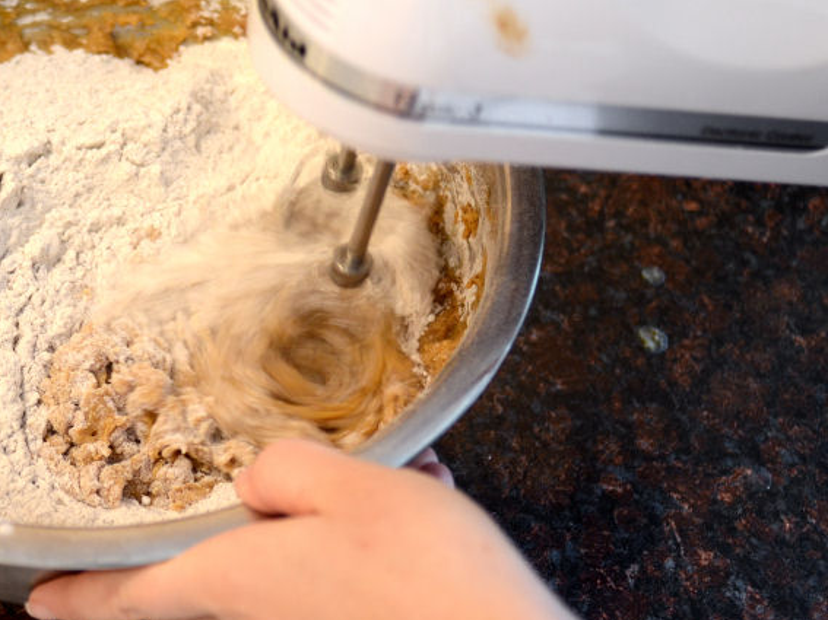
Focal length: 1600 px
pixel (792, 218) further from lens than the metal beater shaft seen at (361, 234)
yes
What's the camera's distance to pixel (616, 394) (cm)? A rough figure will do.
Depth: 59 cm.
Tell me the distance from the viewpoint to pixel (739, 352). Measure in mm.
Roughly 597 mm from the viewpoint.
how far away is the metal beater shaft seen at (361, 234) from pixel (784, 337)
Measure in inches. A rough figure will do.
Somewhere around 7 in.
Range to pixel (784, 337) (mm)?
Pixel (784, 337) sits about 601 mm away.
